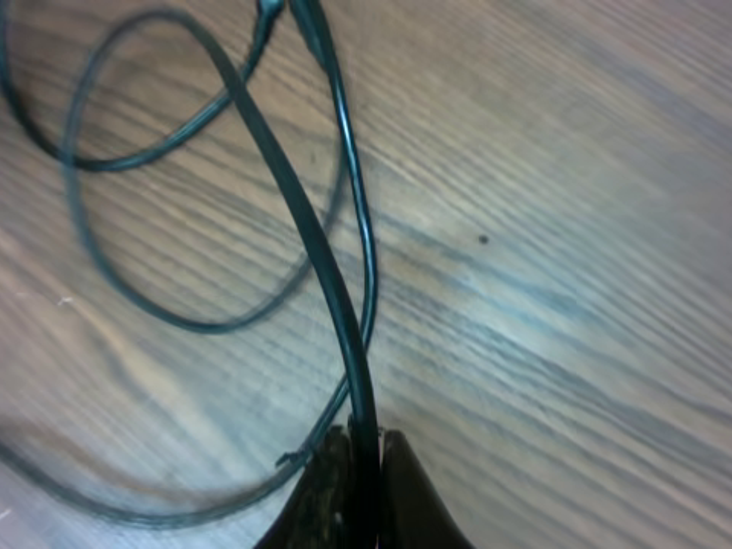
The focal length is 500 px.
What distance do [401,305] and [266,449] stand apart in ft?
0.252

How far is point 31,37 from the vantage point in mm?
220

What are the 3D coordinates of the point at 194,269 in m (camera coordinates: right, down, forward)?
(-0.070, -0.002, 0.203)

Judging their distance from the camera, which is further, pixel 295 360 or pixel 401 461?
pixel 295 360

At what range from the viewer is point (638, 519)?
0.587 ft

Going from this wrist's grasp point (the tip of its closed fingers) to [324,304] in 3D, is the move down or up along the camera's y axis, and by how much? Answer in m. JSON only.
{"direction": "up", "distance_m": 0.023}

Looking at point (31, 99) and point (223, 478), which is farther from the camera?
point (31, 99)

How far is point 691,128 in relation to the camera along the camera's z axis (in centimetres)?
19.1

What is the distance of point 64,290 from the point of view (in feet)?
0.680

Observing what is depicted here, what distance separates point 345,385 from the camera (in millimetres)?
193

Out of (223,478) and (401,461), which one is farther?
(223,478)

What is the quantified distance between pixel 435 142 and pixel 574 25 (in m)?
0.075

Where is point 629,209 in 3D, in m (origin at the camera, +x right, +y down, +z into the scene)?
(0.103, -0.025, 0.190)

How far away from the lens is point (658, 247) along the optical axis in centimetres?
18.8

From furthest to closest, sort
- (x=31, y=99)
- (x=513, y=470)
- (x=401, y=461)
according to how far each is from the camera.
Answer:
(x=31, y=99)
(x=513, y=470)
(x=401, y=461)

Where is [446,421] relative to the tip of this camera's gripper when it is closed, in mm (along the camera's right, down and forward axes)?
(29, 22, 94)

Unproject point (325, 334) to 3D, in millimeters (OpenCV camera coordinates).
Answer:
(-16, 24, 196)

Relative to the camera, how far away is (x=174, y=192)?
0.207 m

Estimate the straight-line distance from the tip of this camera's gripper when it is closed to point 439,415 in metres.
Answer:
0.100

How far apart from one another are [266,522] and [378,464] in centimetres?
12.7

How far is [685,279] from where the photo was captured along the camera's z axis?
0.186 meters

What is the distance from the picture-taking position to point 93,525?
197 millimetres

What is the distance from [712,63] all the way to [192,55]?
0.214 metres

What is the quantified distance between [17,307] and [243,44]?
0.145m

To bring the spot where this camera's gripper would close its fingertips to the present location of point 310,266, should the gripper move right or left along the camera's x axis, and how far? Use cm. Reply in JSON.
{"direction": "left", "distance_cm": 2.4}

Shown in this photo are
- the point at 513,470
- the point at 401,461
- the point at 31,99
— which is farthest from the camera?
the point at 31,99
